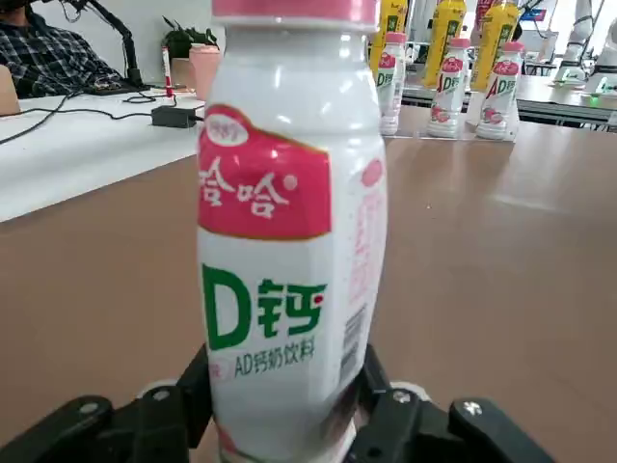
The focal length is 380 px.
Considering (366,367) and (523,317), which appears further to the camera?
(523,317)

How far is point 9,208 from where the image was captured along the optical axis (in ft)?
1.303

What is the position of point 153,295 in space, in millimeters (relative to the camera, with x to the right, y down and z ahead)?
(-117, 44, 279)

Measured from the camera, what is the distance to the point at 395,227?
40.9 centimetres

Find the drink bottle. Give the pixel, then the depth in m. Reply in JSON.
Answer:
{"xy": [290, 222], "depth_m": 0.079}

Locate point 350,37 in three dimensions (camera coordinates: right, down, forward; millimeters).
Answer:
(8, -42, 78)

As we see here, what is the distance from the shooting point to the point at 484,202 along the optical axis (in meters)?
0.495

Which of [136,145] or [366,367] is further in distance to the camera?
[136,145]

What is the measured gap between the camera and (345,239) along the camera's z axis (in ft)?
0.283

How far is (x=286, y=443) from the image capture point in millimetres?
112

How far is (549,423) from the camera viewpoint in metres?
0.201

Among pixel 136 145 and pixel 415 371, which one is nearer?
pixel 415 371

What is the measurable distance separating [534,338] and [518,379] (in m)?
0.048

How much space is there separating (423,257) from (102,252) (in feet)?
0.959

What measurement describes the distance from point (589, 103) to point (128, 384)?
6.903 ft

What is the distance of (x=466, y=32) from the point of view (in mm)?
813

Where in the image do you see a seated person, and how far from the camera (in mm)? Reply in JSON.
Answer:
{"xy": [39, 53], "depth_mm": 1121}

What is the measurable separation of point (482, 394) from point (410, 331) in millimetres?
60

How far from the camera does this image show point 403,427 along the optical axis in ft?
0.288
